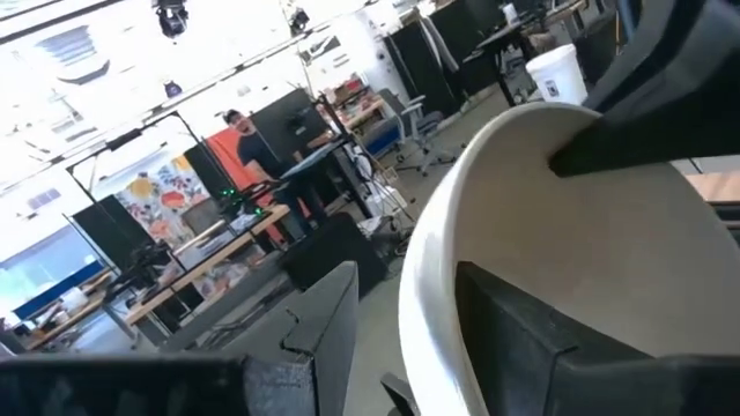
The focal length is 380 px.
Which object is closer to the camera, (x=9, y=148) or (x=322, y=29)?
(x=9, y=148)

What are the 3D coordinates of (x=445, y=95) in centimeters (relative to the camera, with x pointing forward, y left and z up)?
(540.4, -104.9, 168.2)

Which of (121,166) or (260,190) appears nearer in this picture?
(260,190)

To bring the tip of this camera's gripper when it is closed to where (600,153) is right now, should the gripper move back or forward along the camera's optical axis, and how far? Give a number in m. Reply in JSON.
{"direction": "forward", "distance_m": 0.036}

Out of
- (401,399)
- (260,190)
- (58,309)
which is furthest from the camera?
(58,309)

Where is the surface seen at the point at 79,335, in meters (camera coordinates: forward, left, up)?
(4.379, 3.476, -1.468)

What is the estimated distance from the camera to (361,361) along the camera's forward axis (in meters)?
2.149

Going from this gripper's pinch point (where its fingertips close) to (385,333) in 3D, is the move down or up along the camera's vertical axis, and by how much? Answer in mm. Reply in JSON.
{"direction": "down", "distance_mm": 716}

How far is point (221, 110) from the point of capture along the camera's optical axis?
442.1 centimetres

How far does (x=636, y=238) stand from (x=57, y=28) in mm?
5125

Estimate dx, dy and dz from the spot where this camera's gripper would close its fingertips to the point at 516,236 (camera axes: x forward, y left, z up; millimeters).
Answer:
(54, -53, 8)

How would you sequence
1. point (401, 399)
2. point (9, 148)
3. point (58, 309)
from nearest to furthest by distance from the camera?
1. point (401, 399)
2. point (9, 148)
3. point (58, 309)

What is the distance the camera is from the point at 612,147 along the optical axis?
142 millimetres

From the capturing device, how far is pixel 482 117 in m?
5.243

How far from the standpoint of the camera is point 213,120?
4370 mm

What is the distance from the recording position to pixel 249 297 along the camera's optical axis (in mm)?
2903

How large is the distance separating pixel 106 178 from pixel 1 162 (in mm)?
870

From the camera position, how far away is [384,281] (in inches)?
111.68

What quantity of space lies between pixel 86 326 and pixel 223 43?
3751 millimetres

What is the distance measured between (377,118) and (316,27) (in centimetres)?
158.9

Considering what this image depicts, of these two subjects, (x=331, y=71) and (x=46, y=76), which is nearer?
(x=46, y=76)

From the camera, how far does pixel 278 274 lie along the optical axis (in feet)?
9.353

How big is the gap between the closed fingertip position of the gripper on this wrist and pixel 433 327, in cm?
2.1

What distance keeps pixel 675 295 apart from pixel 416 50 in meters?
5.565

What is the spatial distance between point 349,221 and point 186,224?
2494 mm

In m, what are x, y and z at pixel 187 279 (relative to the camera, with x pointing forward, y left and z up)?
(2.484, 1.235, -0.450)

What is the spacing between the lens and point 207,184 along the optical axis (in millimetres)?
4145
